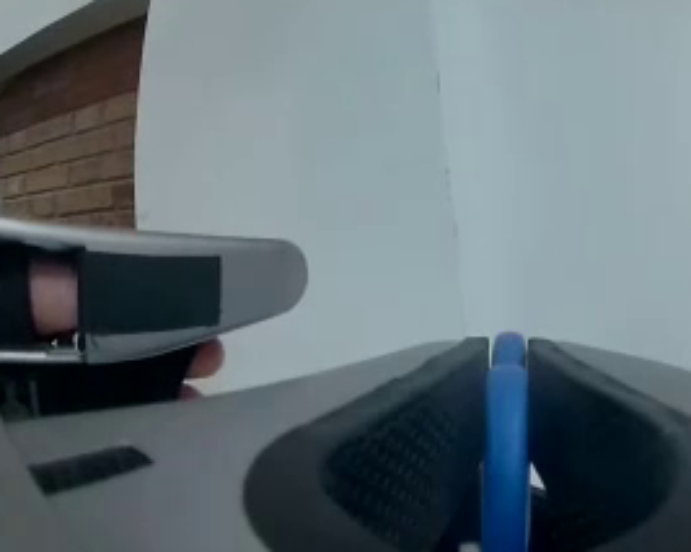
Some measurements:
quick q: the surface at (195, 79) farther from cam than the surface at (368, 273)? (yes/no)
Yes

distance from the surface at (195, 79) to the surface at (252, 24)? Reply in plain English.
That's roughly 9.5 centimeters.

Compute the depth of the surface at (599, 244) in camera coordinates. Reply in plain English.
44.7 centimeters from the camera.

Estimate the distance between the camera and the surface at (332, 413). Reply in plain English.
That's 8.1 centimeters.

